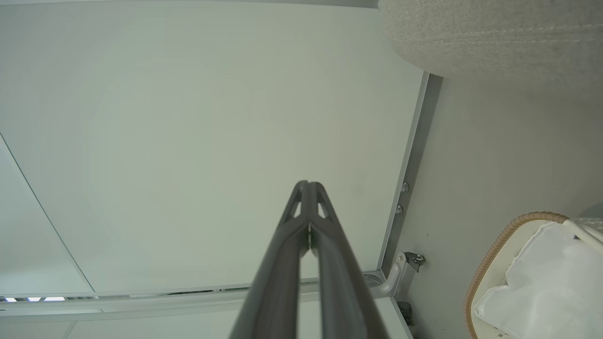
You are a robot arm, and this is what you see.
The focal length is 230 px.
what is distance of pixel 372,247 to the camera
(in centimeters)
It's 103.1 cm away.
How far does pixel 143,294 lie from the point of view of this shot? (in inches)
Its depth is about 39.4 in.
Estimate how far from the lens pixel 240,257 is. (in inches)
It's about 37.5 in away.
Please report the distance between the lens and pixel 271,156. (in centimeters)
Pixel 271,156 sits about 74.8 cm away.
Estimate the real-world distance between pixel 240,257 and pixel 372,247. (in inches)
My estimate is 22.6 in.
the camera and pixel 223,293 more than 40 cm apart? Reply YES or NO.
YES
